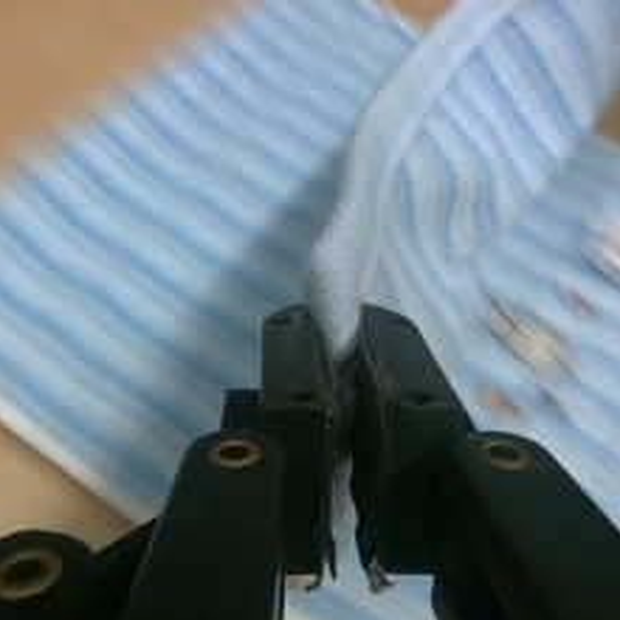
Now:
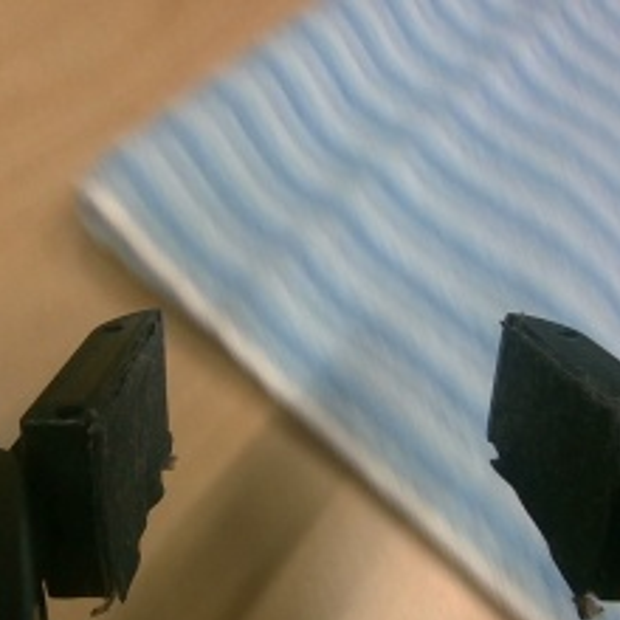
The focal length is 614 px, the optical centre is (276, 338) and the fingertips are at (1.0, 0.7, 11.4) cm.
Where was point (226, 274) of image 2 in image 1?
[3, 364]
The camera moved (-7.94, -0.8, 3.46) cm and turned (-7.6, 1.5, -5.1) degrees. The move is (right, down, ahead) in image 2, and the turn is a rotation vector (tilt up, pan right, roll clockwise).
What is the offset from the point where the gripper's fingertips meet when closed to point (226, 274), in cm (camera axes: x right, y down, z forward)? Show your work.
In image 1: (3, 364)
Lens distortion: small
Corrected for the turn = (3, 364) rotated by (7.6, -1.5, 5.1) degrees = (-16, 257)
Parallax in x = -16 - 226 = -242 px
Pixels from centre = -16 - 276 = -292 px
Depth = (focal length * move right - pixels from centre * move ahead) / parallax = (614 * (-7.94) - (-292) * 3.46) / (-242) = (-4875.16 - (-1010.32)) / (-242) = -3864.84 / (-242) = 16.0 cm
Right of the camera = (x - centre x) * depth / focal length = (226 - 276) * 16.0 / 614 = -1.3 cm
Down from the camera = (y - centre y) * depth / focal length = (274 - 338) * 16.0 / 614 = -1.7 cm
Offset = (right, down, depth) - fingertips = (-1.3, -1.7, 16.0) - (1.0, 0.7, 11.4) = (-2.3, -2.4, 4.6) cm
Between the fingers? no
